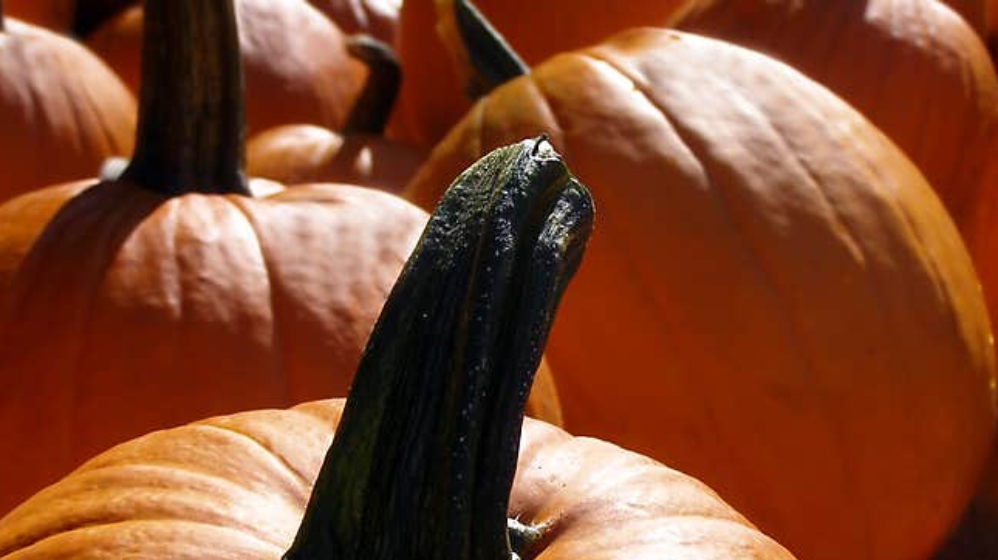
1. I need to know which of the curved pumpkin stem at <446, 416> and the pumpkin in background at <758, 294> is farther from the camera.
the pumpkin in background
2. Please, the length of the pumpkin in background at <758, 294>?
24 cm
